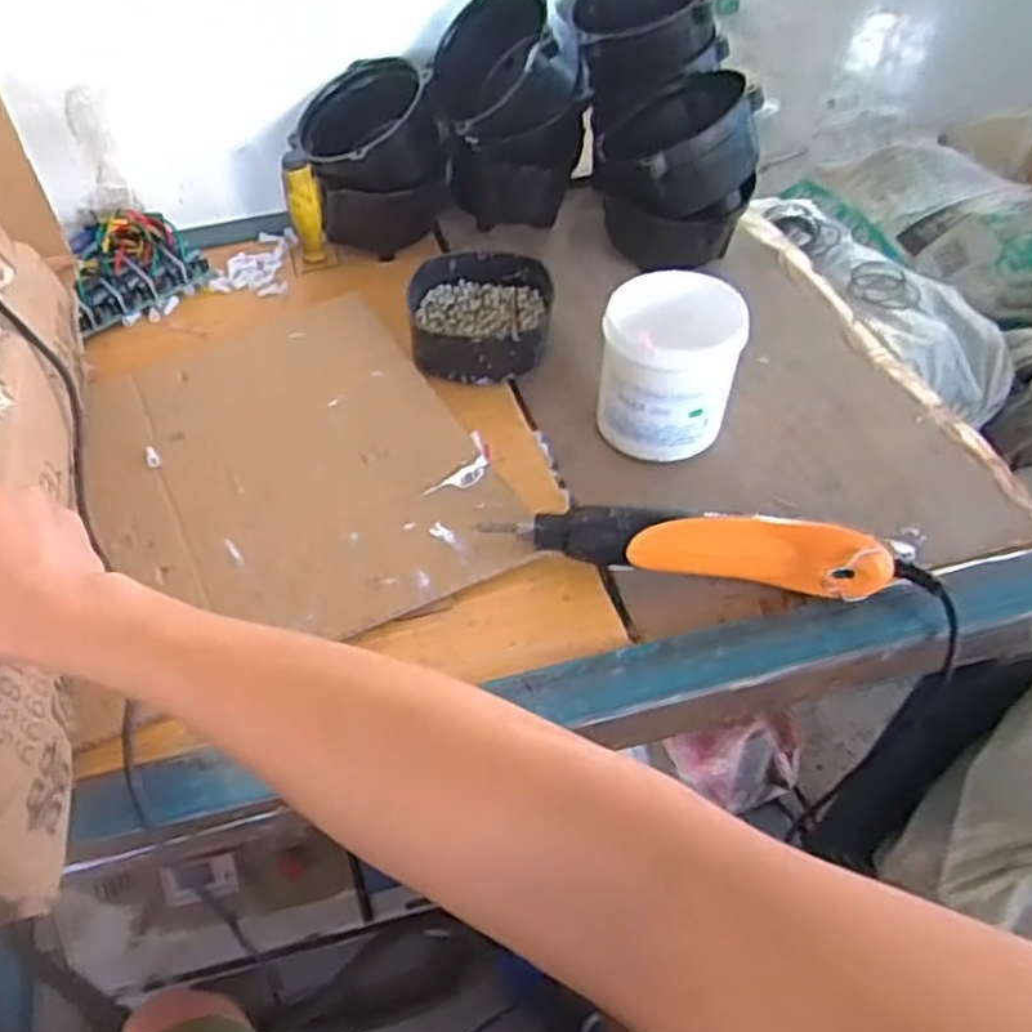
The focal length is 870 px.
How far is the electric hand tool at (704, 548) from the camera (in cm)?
57.1
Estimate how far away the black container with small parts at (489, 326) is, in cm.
72.9
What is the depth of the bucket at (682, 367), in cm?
63.2
